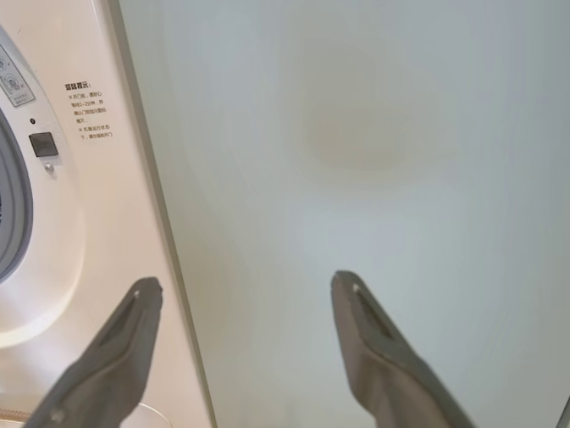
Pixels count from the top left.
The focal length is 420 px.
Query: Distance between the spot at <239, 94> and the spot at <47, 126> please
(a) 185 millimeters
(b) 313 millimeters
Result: a
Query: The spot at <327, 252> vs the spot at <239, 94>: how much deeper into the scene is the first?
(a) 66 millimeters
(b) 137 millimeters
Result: a
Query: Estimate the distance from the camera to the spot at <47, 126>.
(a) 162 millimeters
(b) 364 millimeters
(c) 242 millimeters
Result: b
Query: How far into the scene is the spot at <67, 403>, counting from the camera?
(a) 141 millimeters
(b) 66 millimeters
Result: b
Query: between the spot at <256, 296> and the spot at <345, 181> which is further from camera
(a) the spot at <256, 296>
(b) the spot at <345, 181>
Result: a
